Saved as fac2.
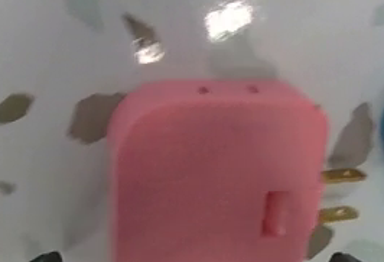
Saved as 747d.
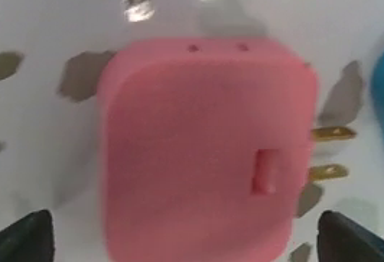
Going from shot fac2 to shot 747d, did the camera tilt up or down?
Down

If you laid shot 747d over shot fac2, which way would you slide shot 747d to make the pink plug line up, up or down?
Down

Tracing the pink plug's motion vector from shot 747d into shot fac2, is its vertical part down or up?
Down

